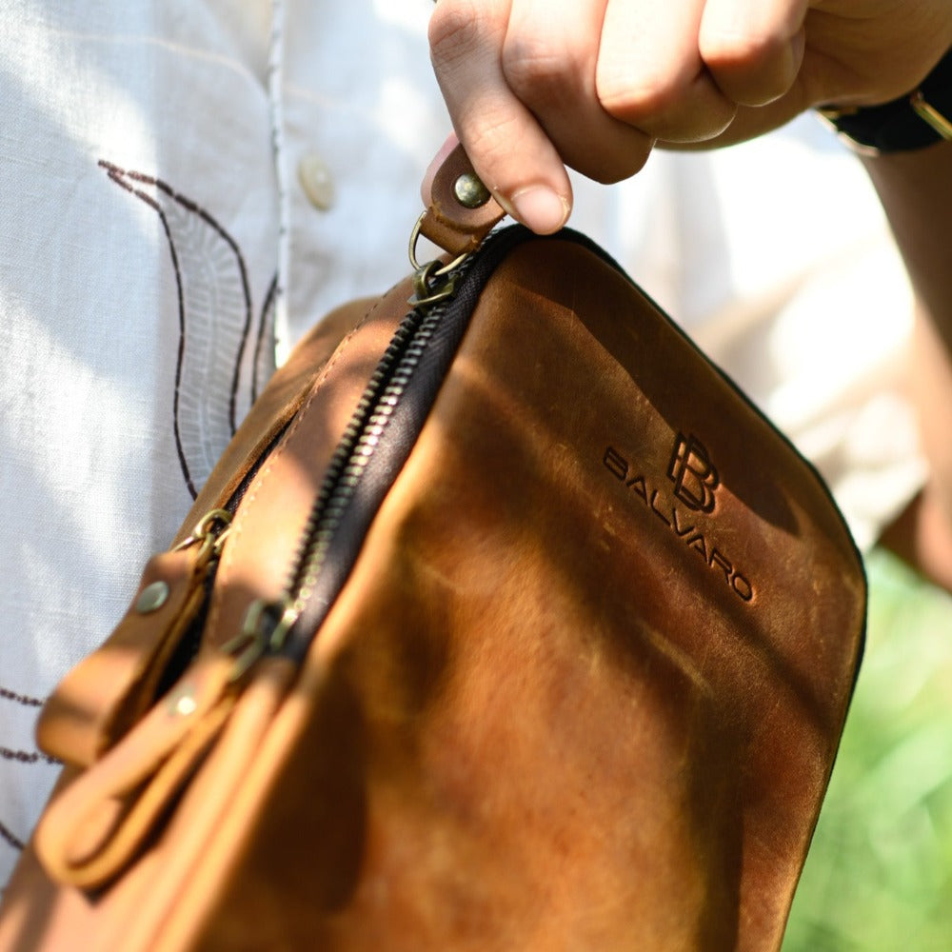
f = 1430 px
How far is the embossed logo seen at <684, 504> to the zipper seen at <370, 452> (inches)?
My estimate is 3 inches.
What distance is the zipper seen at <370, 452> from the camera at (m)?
0.29 metres, roughly.
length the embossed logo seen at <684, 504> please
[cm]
5 centimetres, roughly.
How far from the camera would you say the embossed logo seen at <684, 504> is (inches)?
It's roughly 13 inches from the lens.
